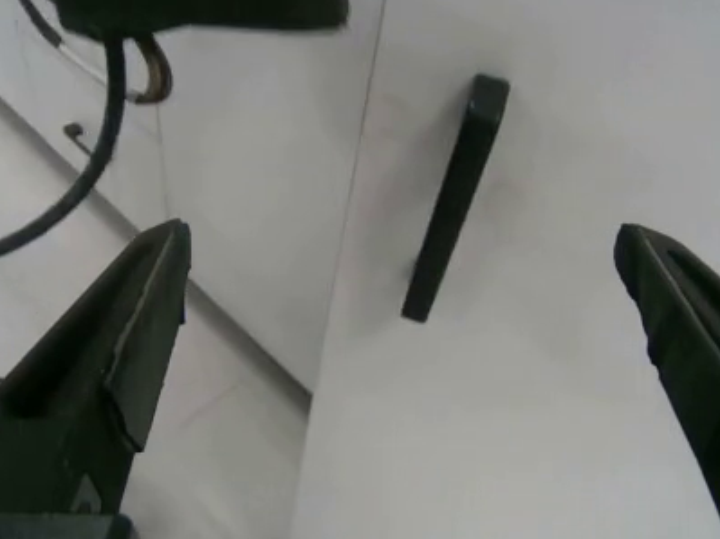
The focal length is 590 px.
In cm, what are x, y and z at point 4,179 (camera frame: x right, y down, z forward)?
(-67.3, -17.1, 110.6)

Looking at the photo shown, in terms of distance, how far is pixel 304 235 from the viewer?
581 millimetres

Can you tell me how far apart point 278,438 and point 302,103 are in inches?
20.33

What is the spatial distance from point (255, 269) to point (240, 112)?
188 mm

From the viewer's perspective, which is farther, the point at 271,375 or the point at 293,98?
the point at 271,375

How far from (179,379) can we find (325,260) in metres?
0.427

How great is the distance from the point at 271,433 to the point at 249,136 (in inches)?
17.88

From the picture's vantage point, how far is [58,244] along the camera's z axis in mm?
1026

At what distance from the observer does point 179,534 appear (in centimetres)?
73.5

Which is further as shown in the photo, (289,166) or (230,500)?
(230,500)

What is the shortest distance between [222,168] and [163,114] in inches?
4.63

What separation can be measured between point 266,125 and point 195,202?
205mm

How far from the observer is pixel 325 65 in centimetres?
46.3

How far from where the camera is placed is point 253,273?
684 mm

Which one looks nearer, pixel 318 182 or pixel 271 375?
pixel 318 182

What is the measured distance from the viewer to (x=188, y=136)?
65.8 centimetres

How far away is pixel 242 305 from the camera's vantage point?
0.736 m

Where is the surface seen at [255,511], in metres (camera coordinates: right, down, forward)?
(-0.135, 0.312, 0.766)

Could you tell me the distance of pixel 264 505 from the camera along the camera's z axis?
0.771 meters

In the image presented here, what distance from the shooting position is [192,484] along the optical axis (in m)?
0.780

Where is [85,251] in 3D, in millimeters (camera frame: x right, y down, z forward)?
(-476, -32, 1020)
